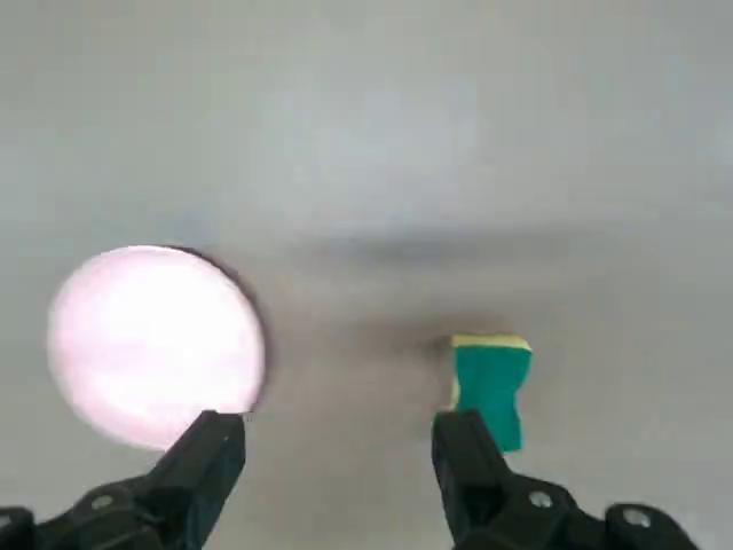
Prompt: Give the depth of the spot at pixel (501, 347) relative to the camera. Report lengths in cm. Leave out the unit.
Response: 39.3

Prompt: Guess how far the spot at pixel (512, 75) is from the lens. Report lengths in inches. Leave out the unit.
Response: 14.7

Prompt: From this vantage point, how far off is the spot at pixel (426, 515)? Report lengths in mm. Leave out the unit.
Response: 451

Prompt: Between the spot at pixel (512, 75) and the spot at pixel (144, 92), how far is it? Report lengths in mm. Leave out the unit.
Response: 323

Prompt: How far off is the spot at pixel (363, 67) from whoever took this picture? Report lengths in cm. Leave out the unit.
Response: 37.9

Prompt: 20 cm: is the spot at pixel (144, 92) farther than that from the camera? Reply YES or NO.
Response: YES

